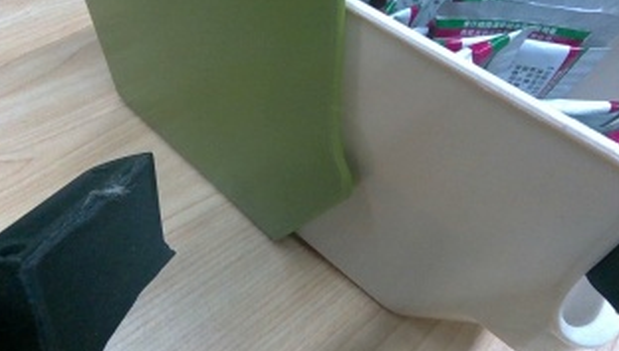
> Say the depth of the surface at 602,6. Measure in mm. Tell me briefly.
Estimated at 157 millimeters.
> In this image, which is closer: the surface at 163,296 or the surface at 576,155? Answer in a sentence.
The surface at 576,155 is closest.
> What depth would a depth sensor at the camera report for the surface at 530,324, in mm? Answer in a sentence.
Its depth is about 96 millimeters.
> Work out how far the surface at 415,135 is from the camera's viewpoint. Measure in mm. Tell me briefly.
87 millimeters or so.
> From the camera, how far is the surface at 496,177, in mm? Answer in a sentence.
The camera is 80 millimeters from the surface at 496,177.
> What's the length of the vector from the surface at 415,135 to the surface at 576,155, in mm? Answer in a sentence.
I'd say 30 millimeters.
> How far from the camera would you say the surface at 387,76 is, in mm? Tell me briefly.
83 millimeters.
